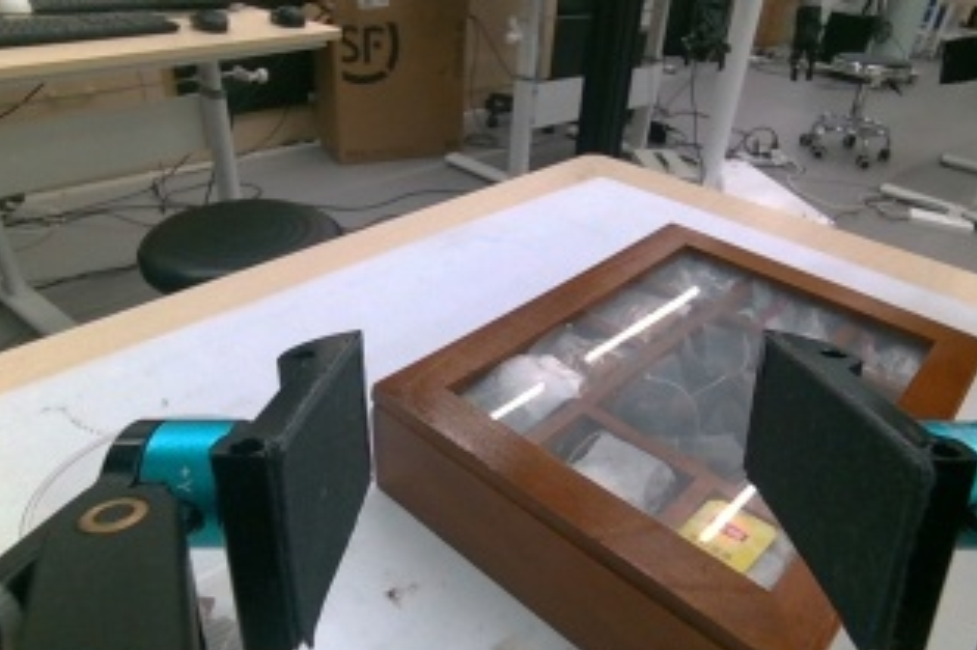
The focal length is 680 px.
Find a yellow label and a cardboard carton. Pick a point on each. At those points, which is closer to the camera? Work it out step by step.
Yellow label: pixel (726, 530), depth ≈ 24.8 cm
Cardboard carton: pixel (393, 69), depth ≈ 261.4 cm
Comparison: 24.8 < 261.4
Closer to the camera: yellow label
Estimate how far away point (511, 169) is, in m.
2.512
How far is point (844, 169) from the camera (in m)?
3.067
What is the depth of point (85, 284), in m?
1.807
